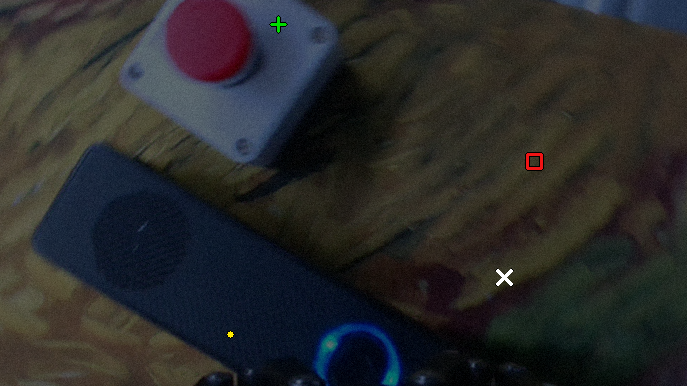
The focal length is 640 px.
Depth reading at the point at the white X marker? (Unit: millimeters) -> ~327 mm
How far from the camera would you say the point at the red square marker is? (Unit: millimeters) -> ~326 mm
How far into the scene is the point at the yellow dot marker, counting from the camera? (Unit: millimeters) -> ~289 mm
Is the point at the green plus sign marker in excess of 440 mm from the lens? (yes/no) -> No
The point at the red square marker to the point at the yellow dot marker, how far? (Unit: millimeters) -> ~172 mm
